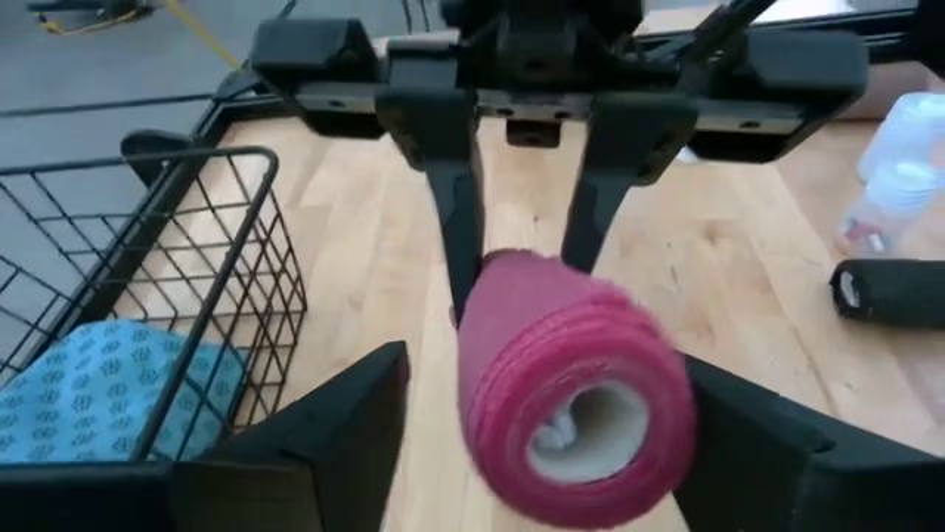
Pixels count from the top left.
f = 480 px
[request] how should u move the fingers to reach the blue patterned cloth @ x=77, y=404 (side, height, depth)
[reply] Estimate: 219 mm to the left, 94 mm down and 111 mm forward.
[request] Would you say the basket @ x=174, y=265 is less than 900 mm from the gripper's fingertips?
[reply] Yes.
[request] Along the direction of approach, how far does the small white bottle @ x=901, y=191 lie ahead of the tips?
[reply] Roughly 190 mm ahead of the tips.
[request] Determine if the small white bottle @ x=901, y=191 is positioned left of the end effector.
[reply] No.
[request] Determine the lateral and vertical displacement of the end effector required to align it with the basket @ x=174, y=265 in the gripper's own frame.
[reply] The sideways and vertical offset from the gripper's axis to the basket @ x=174, y=265 is 259 mm to the left and 73 mm down.
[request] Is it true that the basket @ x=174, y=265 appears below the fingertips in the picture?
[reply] No.
